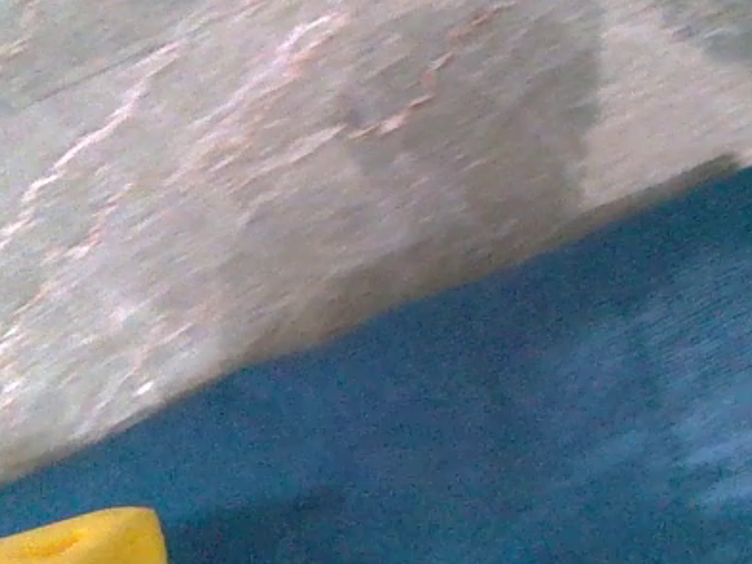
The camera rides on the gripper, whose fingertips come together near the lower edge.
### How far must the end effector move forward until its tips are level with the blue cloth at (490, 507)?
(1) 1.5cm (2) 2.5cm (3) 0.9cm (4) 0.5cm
2

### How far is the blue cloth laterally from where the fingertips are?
right 0.4cm

